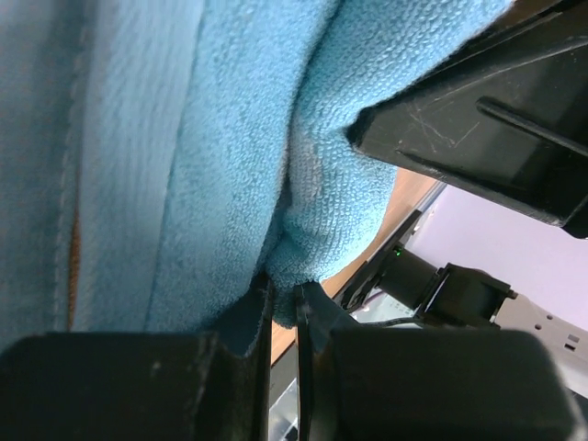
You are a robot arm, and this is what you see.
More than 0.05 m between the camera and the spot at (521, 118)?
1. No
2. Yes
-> 2
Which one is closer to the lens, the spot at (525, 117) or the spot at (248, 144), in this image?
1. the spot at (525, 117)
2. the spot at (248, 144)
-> 2
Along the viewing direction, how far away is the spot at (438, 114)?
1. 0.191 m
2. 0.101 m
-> 2
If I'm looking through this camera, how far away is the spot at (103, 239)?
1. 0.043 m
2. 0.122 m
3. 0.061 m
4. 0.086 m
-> 3
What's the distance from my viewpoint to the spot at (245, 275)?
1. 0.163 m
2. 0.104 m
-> 2
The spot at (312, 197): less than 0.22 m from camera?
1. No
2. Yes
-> 2
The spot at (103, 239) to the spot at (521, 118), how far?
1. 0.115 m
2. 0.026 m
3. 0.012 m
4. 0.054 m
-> 1
